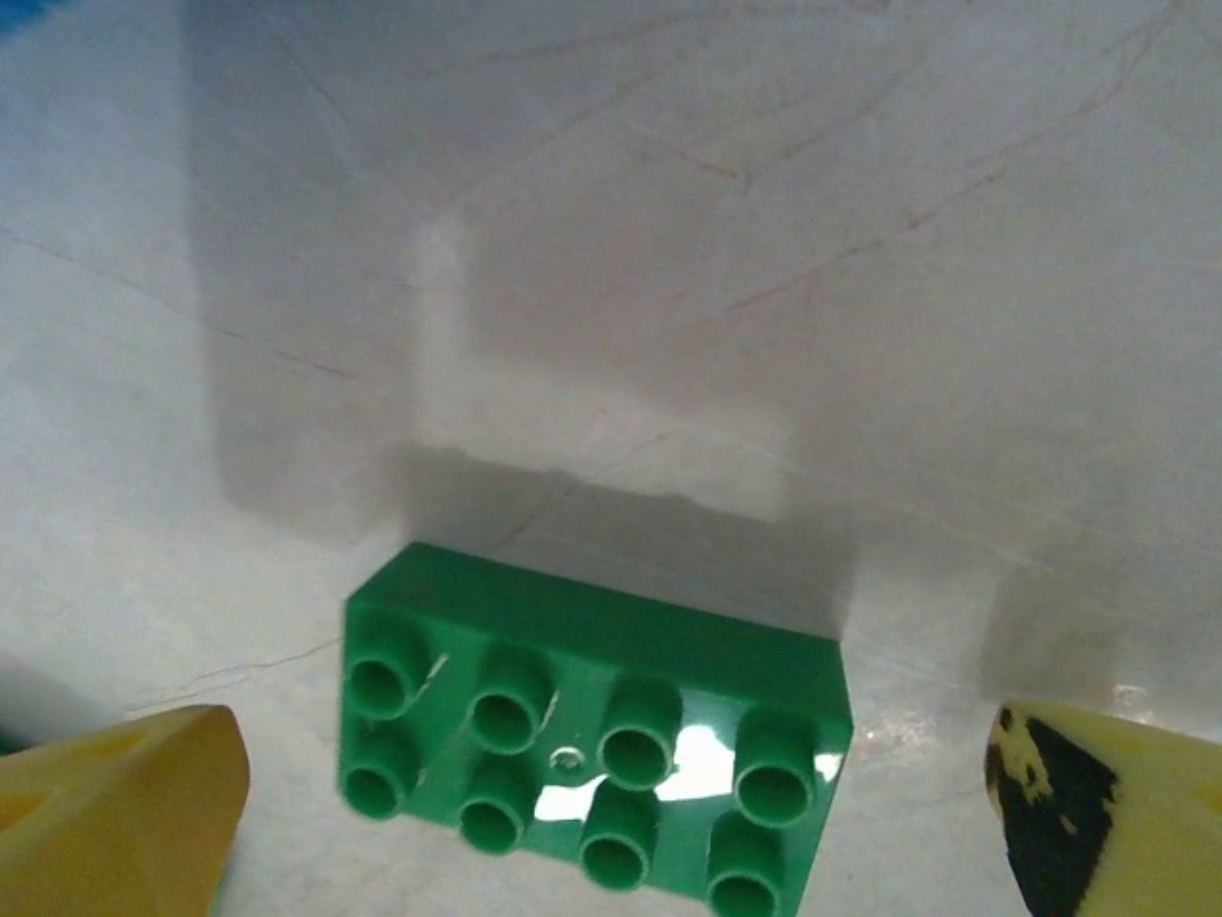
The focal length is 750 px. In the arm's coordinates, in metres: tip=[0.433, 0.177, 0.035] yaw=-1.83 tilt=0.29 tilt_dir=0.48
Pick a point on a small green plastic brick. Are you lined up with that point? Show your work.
Small green plastic brick: at (642, 740)
Spot straight below the gripper: (614, 744)
Offset right in the image ≈ 0.004 m
Offset up in the image ≈ 0.001 m
Image right, in the arm's axes = (cos(yaw), sin(yaw)) = (cos(-1.83), sin(-1.83)) = (-0.256, -0.967)
Image up, in the arm's axes = (-sin(yaw), cos(yaw)) = (0.967, -0.256)
Move = offset right × image right + offset up × image up = 0.004 × (-0.256, -0.967) + 0.001 × (0.967, -0.256) = (0.000, -0.004) m
Goal = tip + move = (0.433, 0.177) + (0.000, -0.004) = (0.433, 0.173) m
Distance to move = √(0.000² + (-0.004)²) = 0.004 m
Lined up (within 0.02 m)? 0.004 < 0.02, so yes
